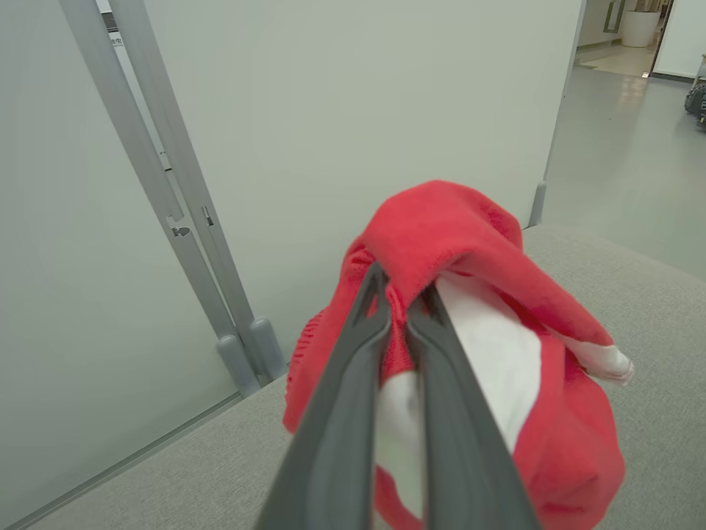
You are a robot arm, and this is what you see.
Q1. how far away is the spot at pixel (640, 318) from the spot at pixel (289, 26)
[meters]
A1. 0.664 m

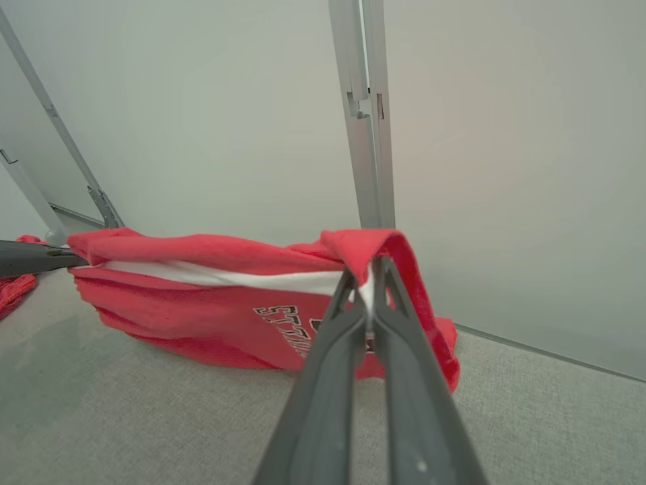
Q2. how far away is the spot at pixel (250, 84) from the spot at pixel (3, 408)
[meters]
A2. 0.518 m

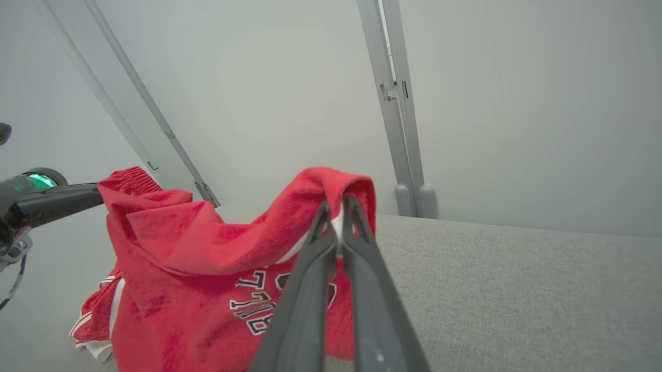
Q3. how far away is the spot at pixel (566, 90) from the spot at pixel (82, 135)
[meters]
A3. 1.191 m

